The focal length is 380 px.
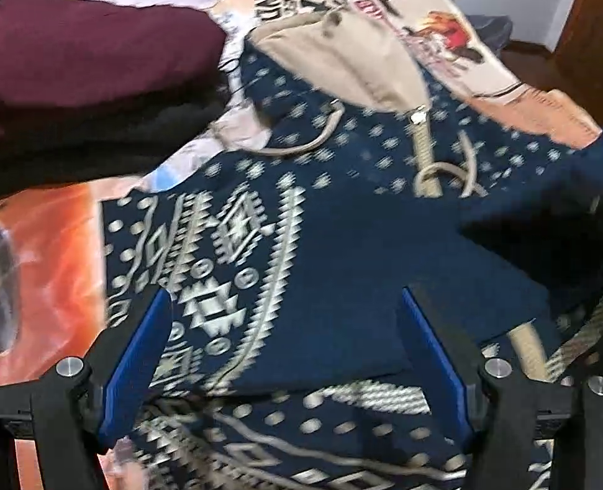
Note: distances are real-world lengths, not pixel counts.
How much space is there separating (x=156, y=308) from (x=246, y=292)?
0.128 metres

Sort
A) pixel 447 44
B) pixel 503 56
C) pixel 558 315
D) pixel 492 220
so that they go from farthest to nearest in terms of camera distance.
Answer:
pixel 503 56
pixel 447 44
pixel 492 220
pixel 558 315

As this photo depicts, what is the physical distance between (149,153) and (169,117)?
3.7 cm

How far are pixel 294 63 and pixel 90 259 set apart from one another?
0.254 metres

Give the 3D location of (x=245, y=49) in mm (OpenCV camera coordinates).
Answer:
(-57, -200, 353)

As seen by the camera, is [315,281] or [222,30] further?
[222,30]

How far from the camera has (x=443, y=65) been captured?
19.01 inches

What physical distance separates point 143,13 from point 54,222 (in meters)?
0.211

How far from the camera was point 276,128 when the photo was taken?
29.4 cm

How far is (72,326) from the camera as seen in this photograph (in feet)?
0.747

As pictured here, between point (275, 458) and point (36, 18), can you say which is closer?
point (275, 458)

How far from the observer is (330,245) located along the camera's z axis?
0.237m

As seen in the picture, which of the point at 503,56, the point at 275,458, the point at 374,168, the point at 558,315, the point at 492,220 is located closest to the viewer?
the point at 275,458

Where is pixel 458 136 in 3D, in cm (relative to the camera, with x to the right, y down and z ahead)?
(14.1, -9.2, 31.0)

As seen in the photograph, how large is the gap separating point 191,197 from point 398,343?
0.539ft

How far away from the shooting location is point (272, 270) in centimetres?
23.2

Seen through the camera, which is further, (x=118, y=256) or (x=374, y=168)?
(x=374, y=168)

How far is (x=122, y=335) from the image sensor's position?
0.086 metres

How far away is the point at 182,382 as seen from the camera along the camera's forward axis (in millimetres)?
187

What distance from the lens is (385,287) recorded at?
22.7 centimetres

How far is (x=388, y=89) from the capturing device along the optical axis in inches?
12.87

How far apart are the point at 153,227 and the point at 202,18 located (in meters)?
0.194

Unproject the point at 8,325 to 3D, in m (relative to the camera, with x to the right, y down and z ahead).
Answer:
(-0.203, 0.065, 0.206)
